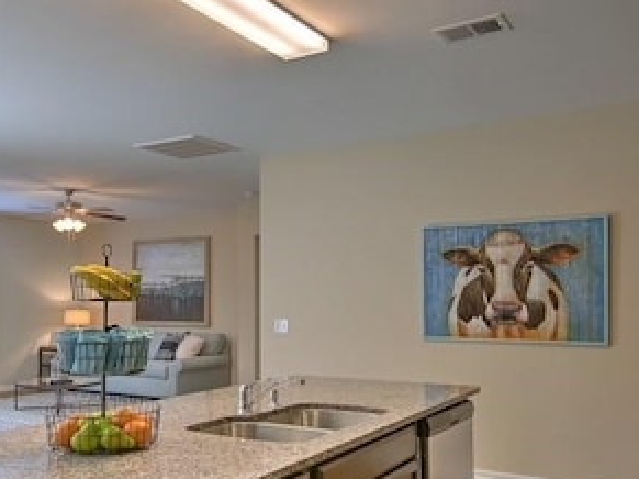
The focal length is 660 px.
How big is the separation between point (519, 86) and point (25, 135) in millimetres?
3581

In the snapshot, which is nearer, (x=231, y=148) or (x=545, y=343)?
(x=545, y=343)

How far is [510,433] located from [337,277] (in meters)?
1.80

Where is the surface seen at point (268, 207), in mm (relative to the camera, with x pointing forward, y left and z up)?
(5935, 467, 273)

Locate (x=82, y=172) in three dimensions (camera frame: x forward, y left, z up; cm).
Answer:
(655, 239, 66)

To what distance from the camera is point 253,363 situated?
8621mm

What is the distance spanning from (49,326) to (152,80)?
286 inches

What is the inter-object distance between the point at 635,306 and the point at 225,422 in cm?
304

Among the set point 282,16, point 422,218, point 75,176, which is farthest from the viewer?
point 75,176

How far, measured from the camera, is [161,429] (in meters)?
2.45

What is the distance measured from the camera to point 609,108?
4.61m

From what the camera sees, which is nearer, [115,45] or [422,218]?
[115,45]

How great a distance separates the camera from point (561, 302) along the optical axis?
465 cm

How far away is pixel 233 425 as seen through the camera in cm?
266

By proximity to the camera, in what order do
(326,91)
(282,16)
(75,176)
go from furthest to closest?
(75,176) > (326,91) > (282,16)

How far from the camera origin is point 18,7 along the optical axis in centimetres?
291

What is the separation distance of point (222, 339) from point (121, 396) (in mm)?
1596

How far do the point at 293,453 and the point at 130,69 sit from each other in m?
2.50

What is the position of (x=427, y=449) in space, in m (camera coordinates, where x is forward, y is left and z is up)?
(2.93, -0.47, -0.94)

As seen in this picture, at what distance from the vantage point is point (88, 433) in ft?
6.66

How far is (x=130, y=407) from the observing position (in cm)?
234

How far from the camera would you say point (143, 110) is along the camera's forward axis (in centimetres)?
450
